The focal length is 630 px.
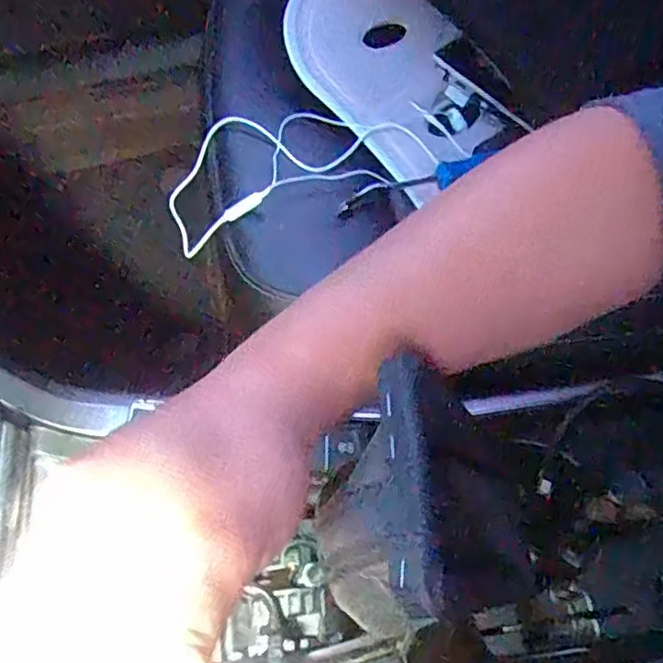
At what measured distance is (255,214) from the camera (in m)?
0.46

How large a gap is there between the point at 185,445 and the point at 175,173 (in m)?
0.34

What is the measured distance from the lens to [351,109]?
0.50 metres

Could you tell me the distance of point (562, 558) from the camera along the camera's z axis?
38.7 cm

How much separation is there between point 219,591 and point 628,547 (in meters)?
0.28

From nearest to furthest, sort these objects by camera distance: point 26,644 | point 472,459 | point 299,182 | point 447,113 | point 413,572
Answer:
point 413,572
point 26,644
point 472,459
point 299,182
point 447,113

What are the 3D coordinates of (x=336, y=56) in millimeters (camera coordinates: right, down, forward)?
(4, -227, 523)

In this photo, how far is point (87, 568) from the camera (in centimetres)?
32.1

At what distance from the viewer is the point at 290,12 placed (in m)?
0.50

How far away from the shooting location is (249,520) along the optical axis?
210 millimetres

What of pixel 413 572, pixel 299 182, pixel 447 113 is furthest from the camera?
pixel 447 113

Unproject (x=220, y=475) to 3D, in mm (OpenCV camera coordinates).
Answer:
(-37, 48, 212)

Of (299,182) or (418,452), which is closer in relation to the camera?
(418,452)

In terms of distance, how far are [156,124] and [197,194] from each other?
0.212 ft

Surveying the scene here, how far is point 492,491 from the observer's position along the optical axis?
0.40 metres

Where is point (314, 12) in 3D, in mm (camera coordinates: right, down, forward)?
(-14, -255, 507)

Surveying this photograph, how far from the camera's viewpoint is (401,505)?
0.21m

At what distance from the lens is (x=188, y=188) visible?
1.639 ft

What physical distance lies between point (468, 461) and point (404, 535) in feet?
0.70

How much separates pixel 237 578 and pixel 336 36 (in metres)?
0.46

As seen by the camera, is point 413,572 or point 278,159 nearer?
point 413,572

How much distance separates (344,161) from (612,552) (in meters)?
0.33

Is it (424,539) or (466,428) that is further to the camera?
(466,428)
